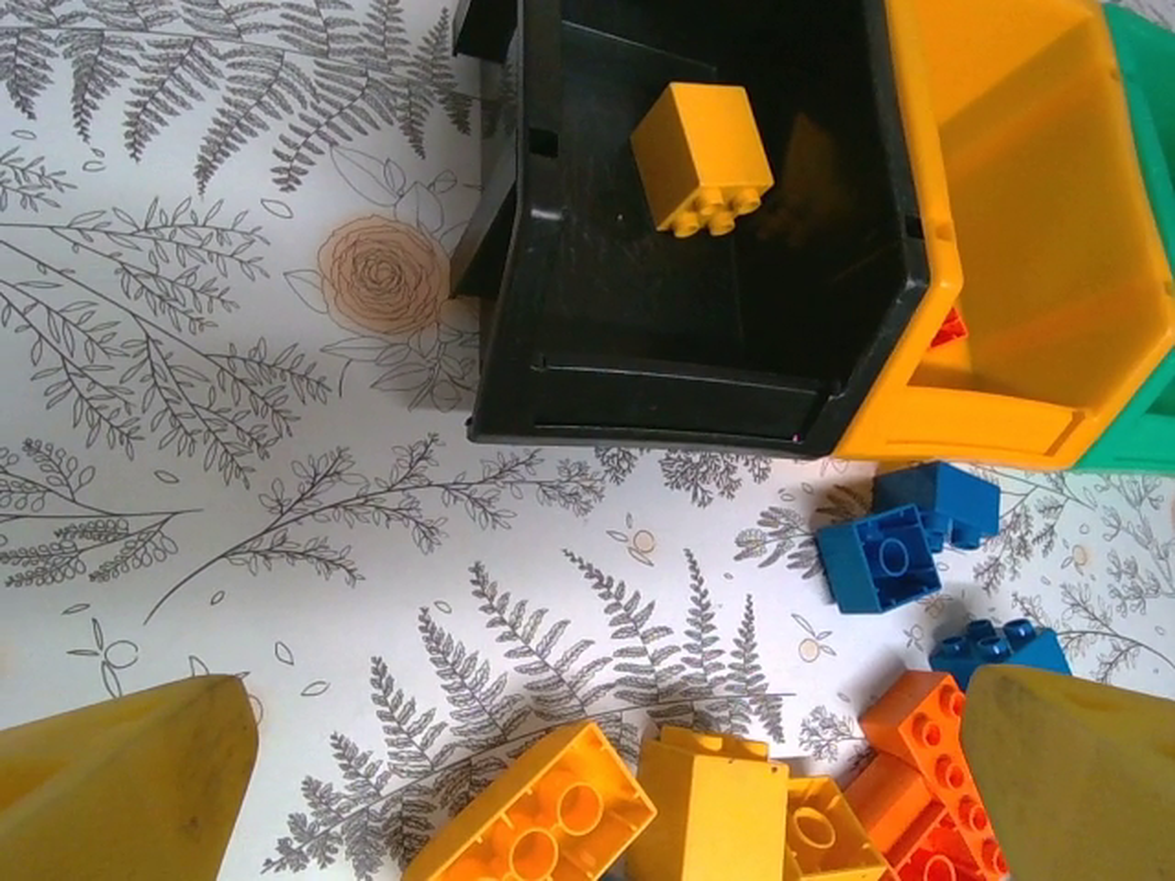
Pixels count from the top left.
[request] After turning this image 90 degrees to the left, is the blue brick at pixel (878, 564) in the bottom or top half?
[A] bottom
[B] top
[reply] B
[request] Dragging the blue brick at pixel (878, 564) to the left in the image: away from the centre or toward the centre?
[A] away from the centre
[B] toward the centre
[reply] B
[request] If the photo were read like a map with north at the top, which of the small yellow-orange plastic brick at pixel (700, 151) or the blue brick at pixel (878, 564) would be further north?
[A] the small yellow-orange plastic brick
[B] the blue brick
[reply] A
